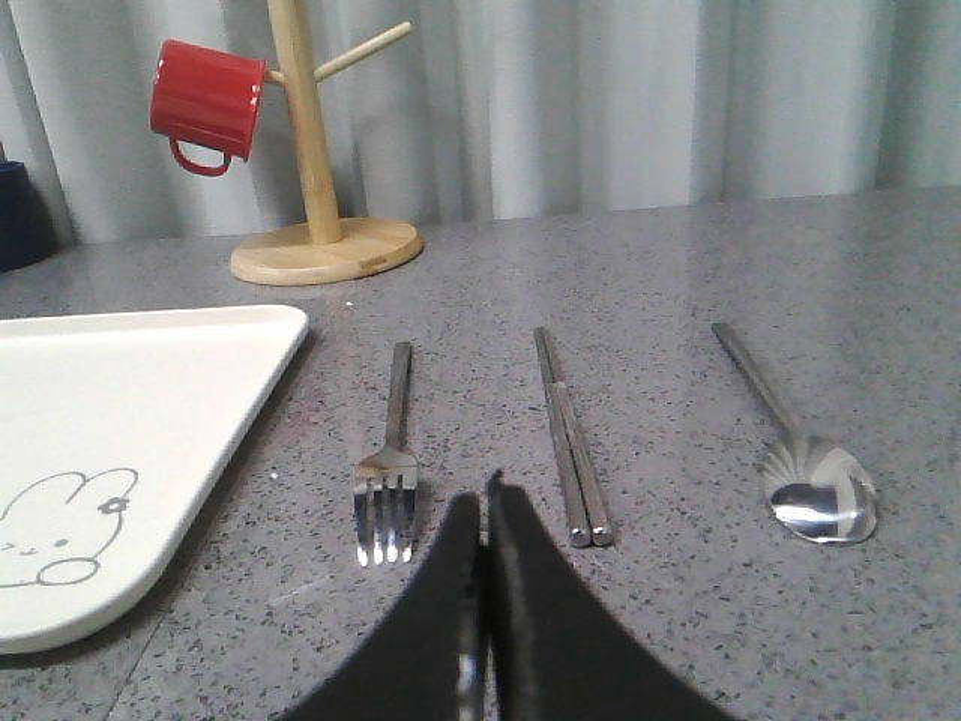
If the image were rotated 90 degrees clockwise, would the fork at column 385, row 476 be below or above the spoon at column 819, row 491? above
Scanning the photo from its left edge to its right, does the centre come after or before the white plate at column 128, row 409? after
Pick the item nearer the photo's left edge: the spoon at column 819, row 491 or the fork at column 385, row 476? the fork
